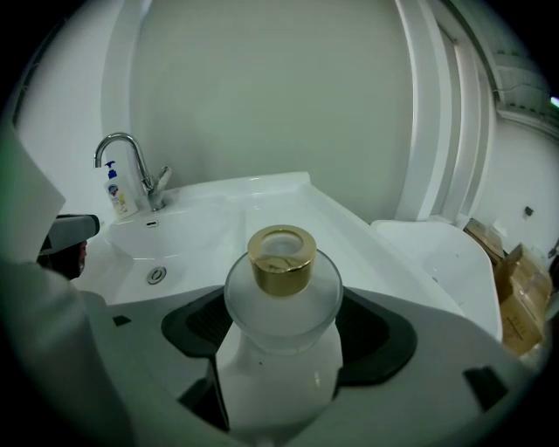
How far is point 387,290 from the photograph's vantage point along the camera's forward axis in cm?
11.5

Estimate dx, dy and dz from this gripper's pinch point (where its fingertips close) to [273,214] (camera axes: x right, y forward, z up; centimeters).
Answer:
(-0.9, 19.8, 7.1)

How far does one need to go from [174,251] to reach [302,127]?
658 mm

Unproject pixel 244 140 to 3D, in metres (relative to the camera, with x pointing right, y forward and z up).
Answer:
(-0.143, 0.470, 0.330)

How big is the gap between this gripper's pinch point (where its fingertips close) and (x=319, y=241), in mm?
125

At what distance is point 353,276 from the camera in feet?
0.463

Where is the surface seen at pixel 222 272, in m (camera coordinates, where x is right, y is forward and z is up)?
(-0.148, 0.307, -0.129)

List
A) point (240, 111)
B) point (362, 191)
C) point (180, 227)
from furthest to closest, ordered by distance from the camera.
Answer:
point (362, 191)
point (240, 111)
point (180, 227)

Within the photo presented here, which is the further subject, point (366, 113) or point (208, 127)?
point (366, 113)

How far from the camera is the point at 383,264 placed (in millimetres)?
143

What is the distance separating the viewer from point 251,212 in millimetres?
317

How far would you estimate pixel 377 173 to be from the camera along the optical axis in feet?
2.119

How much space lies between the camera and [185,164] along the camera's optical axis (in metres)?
0.463

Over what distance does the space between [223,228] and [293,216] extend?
0.192 m

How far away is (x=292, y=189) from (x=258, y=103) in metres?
0.377

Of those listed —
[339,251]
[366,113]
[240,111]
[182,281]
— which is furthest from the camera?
[366,113]

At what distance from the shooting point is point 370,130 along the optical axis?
1.698ft

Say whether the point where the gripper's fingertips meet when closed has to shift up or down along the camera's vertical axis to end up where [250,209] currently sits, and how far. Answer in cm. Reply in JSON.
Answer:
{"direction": "up", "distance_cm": 8.5}

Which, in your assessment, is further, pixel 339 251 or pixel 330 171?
pixel 330 171

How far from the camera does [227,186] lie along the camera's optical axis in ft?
1.316

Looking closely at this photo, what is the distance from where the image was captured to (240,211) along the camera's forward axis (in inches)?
13.19

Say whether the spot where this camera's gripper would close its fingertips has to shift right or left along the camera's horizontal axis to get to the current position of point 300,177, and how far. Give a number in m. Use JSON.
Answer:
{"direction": "right", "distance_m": 0.073}

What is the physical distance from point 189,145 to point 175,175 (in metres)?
0.143

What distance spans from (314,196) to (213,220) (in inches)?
11.18

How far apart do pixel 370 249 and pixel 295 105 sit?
58.2 cm

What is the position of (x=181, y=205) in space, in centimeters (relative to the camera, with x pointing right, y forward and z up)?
(-30.8, 35.1, 5.2)

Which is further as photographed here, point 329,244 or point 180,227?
point 180,227
